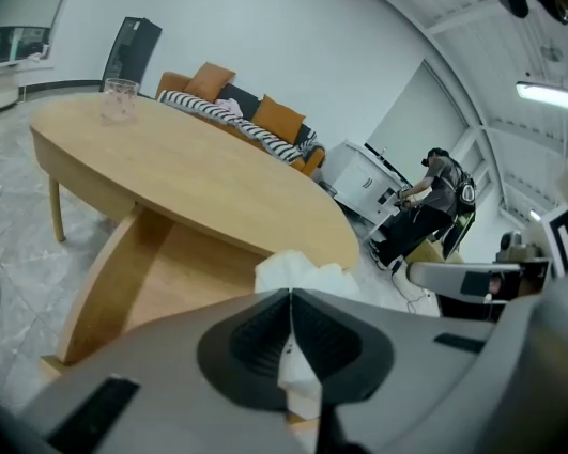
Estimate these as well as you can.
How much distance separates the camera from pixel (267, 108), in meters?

Around 1.425m.

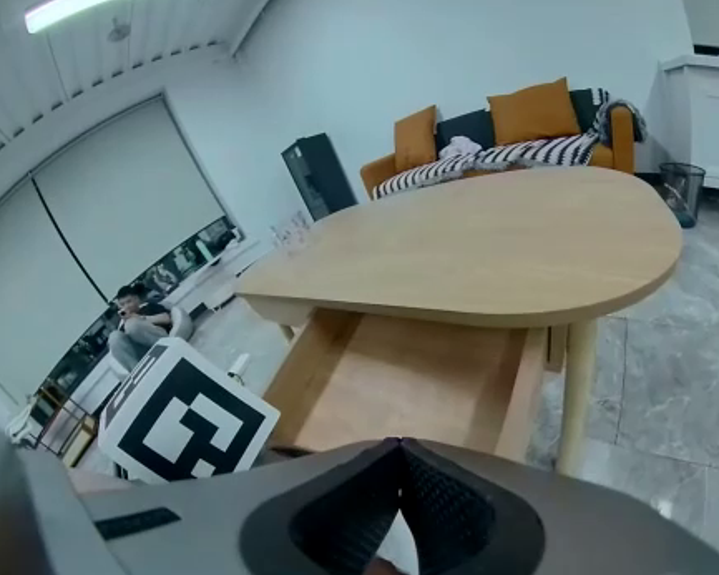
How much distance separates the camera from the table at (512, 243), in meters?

Around 0.242m.

